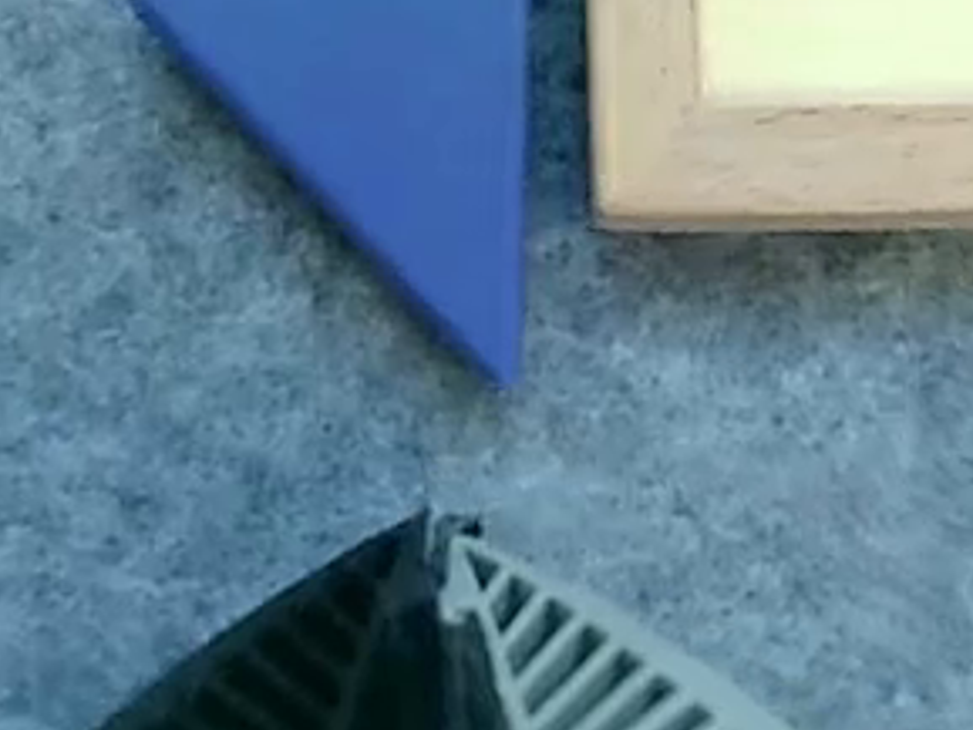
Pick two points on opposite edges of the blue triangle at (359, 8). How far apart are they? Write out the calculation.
Actual size ≈ 3.3 cm
Endpoints: (136, 3), (526, 12)
Apparent size = √((526 - 136)² + (12 - 3)²) = 390 px
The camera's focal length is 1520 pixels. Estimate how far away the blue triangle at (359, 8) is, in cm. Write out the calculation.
Depth = focal length · actual size / apparent size = 1520 · 3.3 / 390 = 12.9 cm
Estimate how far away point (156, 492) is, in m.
0.13
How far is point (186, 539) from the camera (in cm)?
13.4
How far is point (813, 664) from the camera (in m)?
0.13
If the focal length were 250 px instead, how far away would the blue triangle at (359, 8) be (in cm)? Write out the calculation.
Depth = focal length · actual size / apparent size = 250 · 3.3 / 390 = 2.1 cm
